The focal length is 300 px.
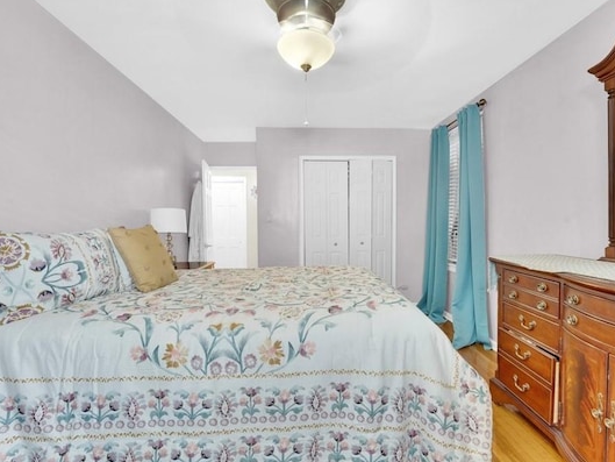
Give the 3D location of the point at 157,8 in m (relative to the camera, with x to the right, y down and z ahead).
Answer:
(-0.90, -1.36, 1.91)

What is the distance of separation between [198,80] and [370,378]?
2868mm

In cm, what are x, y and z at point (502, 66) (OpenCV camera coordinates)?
(164, -137, 240)

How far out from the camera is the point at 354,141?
4253 mm

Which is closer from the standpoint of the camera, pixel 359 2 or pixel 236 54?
pixel 359 2

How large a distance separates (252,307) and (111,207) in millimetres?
1867

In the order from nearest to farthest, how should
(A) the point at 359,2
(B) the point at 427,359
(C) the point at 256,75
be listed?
(B) the point at 427,359 < (A) the point at 359,2 < (C) the point at 256,75

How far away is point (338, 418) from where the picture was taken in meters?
1.28

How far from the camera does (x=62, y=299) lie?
1.54m

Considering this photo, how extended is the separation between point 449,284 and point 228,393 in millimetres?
3305

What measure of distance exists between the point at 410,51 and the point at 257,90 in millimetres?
1518

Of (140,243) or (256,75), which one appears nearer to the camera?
(140,243)

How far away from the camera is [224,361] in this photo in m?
1.27

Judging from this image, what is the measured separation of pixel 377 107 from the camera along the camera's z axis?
3.43 meters

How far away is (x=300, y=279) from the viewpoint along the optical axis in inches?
85.7

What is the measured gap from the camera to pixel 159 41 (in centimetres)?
226

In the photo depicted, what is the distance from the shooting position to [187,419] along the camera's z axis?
1.29 meters

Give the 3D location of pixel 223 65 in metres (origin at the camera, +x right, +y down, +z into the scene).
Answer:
(-0.68, -1.38, 2.58)

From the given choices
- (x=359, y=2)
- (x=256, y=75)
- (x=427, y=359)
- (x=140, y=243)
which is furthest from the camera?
(x=256, y=75)

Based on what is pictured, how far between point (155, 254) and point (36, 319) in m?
0.81

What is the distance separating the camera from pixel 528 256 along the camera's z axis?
6.26 feet

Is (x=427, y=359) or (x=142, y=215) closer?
(x=427, y=359)

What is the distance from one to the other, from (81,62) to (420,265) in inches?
164
